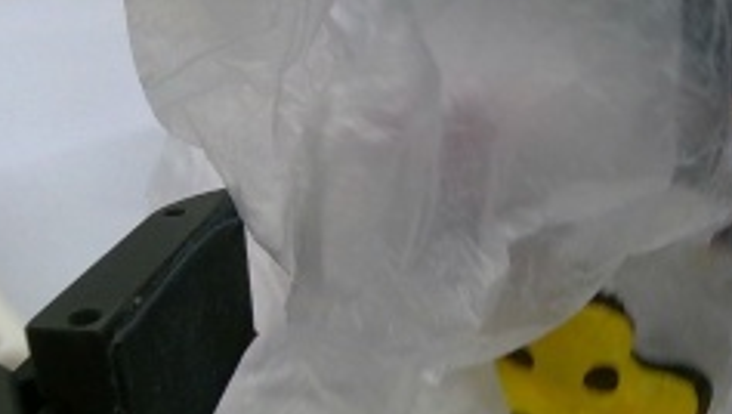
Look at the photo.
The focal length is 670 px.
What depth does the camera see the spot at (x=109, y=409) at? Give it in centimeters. 7.1 cm
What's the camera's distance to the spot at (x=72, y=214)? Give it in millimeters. 273 mm
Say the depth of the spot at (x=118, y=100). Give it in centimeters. 34.0 cm
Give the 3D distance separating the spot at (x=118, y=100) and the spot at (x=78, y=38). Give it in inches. 2.7 in
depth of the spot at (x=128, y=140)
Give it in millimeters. 316 mm
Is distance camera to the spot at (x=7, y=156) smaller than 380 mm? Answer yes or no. Yes
